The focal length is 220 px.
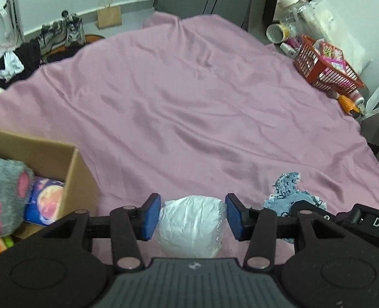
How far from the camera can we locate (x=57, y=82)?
271mm

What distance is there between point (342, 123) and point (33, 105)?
1.785ft

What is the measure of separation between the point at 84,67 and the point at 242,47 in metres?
0.31

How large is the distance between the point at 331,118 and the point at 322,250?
408 millimetres

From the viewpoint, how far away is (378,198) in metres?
0.31

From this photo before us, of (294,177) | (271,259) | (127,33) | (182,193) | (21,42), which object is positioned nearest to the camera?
(271,259)

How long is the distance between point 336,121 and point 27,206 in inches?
20.21

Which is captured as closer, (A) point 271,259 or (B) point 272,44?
(A) point 271,259

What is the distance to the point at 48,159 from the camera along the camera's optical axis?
165mm

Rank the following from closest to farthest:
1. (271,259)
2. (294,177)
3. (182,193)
(271,259) → (294,177) → (182,193)

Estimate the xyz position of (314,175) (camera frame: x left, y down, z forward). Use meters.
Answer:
(-0.185, 0.034, 0.291)

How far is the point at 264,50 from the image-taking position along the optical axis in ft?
1.44

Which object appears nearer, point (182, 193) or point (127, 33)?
point (182, 193)

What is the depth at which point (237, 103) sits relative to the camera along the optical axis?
330mm

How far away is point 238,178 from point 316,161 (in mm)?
152

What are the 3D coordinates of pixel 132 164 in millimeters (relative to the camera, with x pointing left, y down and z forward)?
(65, 13, 248)

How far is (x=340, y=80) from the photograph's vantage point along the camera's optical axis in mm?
436

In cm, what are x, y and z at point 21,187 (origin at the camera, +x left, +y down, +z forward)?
(15.4, 3.2, 15.9)

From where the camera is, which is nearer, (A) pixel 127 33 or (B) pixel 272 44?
(A) pixel 127 33

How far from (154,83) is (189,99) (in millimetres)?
59

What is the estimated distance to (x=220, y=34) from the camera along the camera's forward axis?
1.380 ft

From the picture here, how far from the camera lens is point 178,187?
24.8 centimetres

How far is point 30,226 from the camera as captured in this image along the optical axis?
0.18 m
